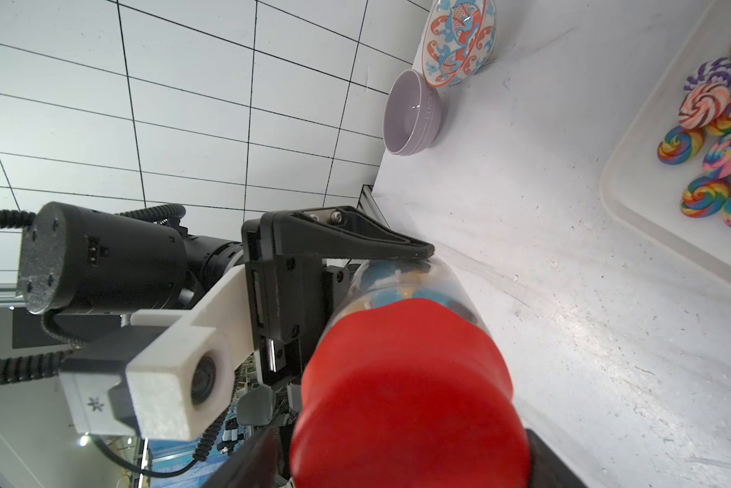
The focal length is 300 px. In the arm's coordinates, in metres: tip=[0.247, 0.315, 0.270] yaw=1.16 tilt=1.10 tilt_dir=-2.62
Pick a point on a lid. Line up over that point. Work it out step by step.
Lid: pixel (407, 425)
Going straight down, the gripper lands at: (394, 445)
Gap right in the picture ≈ 0.020 m
Gap up in the picture ≈ 0.013 m
Picture right, in the arm's axes = (cos(yaw), sin(yaw)) = (cos(1.16), sin(1.16)) = (0.399, 0.917)
Picture up, in the arm's axes = (-sin(yaw), cos(yaw)) = (-0.917, 0.399)
Move = gap right · picture right + gap up · picture up = 0.020 · (0.399, 0.917) + 0.013 · (-0.917, 0.399) = (-0.004, 0.024) m
New position = tip + move = (0.247, 0.315) + (-0.004, 0.024) = (0.243, 0.339) m
Distance to move = √((-0.004)² + 0.024²) = 0.024 m
Lined up already (within 0.02 m)? 0.024 ≥ 0.02, so no
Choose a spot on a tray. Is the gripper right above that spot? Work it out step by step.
Tray: pixel (629, 197)
Going straight down, the gripper lands at: (394, 445)
Gap right in the picture ≈ -0.024 m, ignoring height (the point only appears right of the landing spot because of the viewpoint)
Gap up in the picture ≈ 0.127 m
Picture right, in the arm's axes = (cos(yaw), sin(yaw)) = (cos(1.16), sin(1.16)) = (0.399, 0.917)
Picture up, in the arm's axes = (-sin(yaw), cos(yaw)) = (-0.917, 0.399)
Move = gap right · picture right + gap up · picture up = -0.024 · (0.399, 0.917) + 0.127 · (-0.917, 0.399) = (-0.126, 0.029) m
New position = tip + move = (0.247, 0.315) + (-0.126, 0.029) = (0.121, 0.344) m
Distance to move = √((-0.126)² + 0.029²) = 0.129 m
Lined up (within 0.02 m)? 0.129 ≥ 0.02, so no
